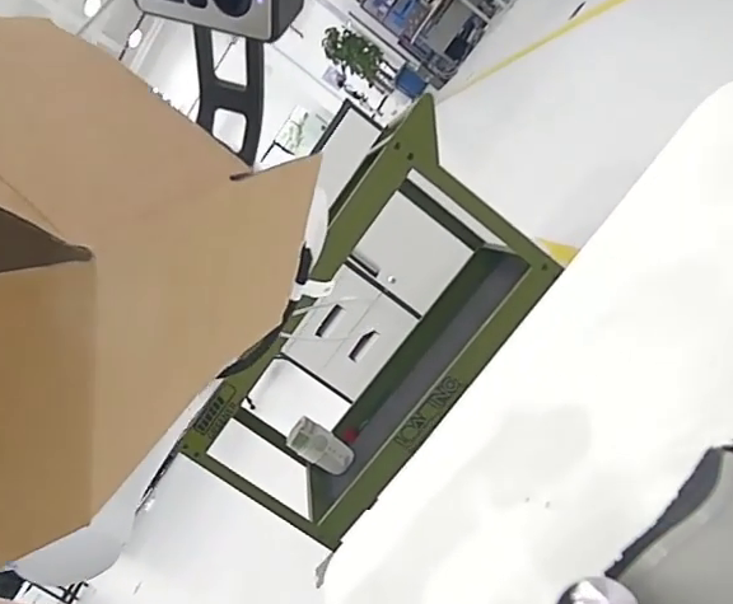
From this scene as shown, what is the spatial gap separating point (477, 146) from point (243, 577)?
2966mm

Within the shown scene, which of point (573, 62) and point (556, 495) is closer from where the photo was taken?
point (556, 495)

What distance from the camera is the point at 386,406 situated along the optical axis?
4.274 feet

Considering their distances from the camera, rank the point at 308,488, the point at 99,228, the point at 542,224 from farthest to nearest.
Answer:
the point at 542,224 → the point at 308,488 → the point at 99,228

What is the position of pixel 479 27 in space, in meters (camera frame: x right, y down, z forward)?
(0.915, -2.340, 5.906)

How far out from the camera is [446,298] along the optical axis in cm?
132.9

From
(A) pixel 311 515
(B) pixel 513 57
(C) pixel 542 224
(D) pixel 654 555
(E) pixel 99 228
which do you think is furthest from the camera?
(B) pixel 513 57

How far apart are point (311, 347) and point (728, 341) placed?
1.601 meters

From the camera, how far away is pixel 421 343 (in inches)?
52.08

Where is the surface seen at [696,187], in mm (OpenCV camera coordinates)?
(244, -83, 506)

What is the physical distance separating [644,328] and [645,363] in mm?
35

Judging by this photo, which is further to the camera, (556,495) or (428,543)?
(428,543)

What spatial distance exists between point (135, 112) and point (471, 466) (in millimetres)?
427

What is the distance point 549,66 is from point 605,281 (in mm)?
3592

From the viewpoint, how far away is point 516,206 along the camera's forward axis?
2804 millimetres

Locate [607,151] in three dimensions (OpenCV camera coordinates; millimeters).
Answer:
(818, -509, 2351)

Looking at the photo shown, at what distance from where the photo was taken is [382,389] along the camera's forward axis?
1339 millimetres

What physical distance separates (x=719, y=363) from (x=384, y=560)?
1.084 feet

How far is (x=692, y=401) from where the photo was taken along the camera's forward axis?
367 mm

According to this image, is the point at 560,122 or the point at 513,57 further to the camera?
the point at 513,57

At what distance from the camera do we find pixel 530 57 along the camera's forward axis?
435.9cm

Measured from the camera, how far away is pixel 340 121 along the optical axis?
1830 millimetres

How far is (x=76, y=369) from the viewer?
0.134 metres
